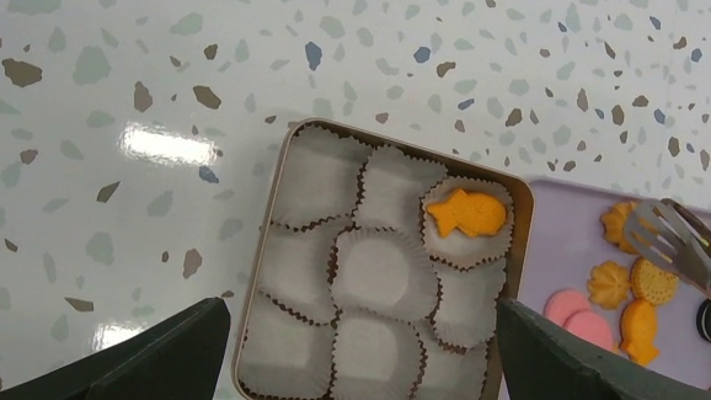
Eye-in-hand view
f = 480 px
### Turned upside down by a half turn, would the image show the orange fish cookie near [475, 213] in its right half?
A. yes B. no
B. no

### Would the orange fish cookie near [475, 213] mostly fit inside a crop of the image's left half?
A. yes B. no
B. no

